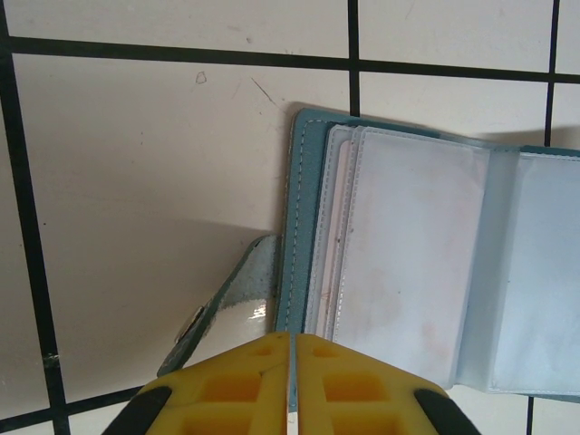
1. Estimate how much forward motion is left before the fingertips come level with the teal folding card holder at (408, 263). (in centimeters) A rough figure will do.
4 cm
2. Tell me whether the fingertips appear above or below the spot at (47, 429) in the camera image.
above
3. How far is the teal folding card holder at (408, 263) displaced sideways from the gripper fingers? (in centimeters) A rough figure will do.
right 4 cm
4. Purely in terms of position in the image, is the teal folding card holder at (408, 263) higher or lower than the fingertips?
higher
